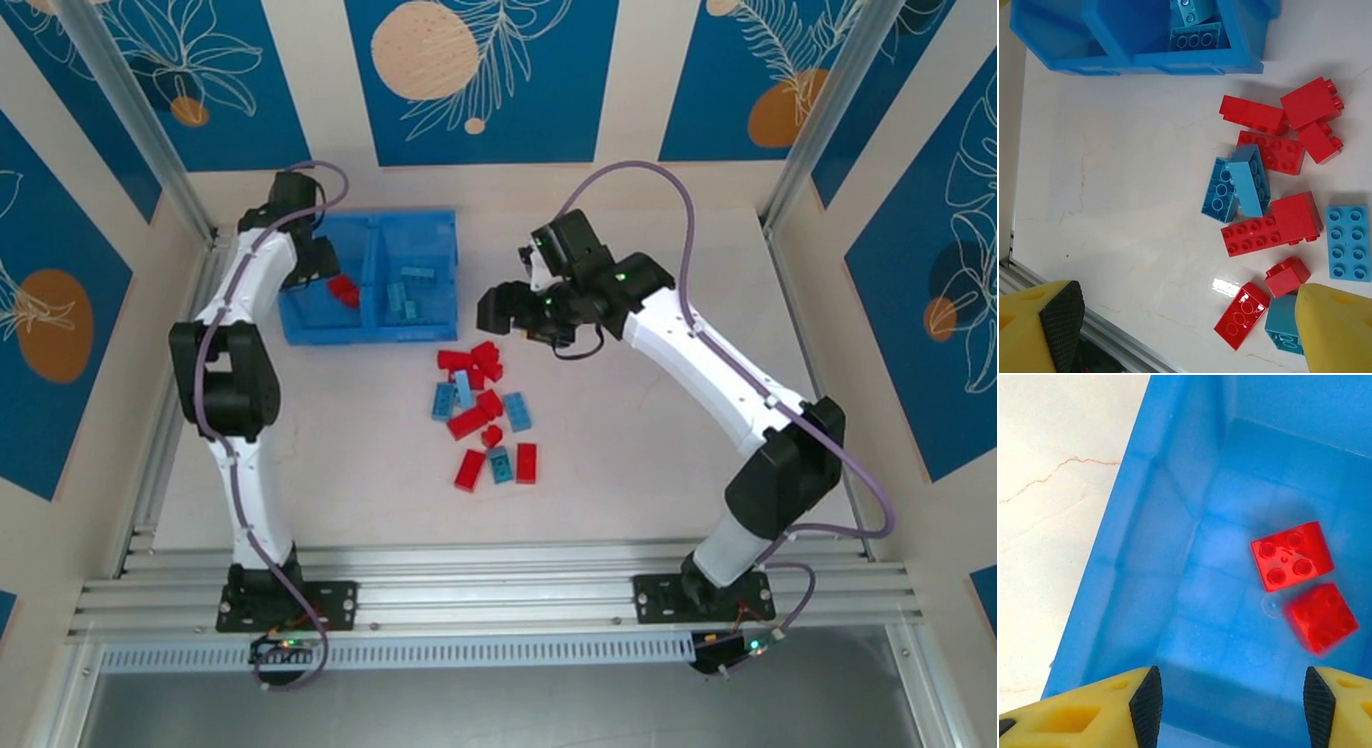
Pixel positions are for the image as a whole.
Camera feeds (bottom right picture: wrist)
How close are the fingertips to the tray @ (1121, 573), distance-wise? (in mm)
48 millimeters
